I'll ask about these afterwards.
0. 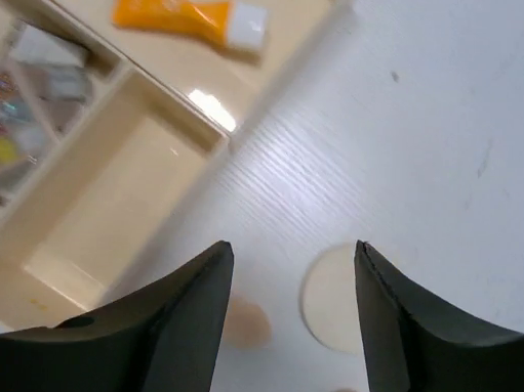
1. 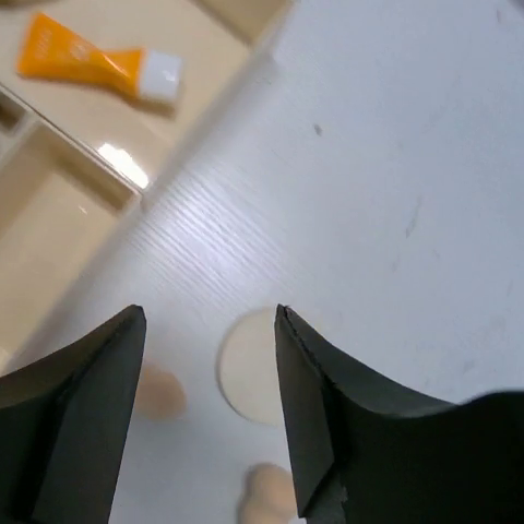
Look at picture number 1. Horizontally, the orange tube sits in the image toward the left.
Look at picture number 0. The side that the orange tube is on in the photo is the left.
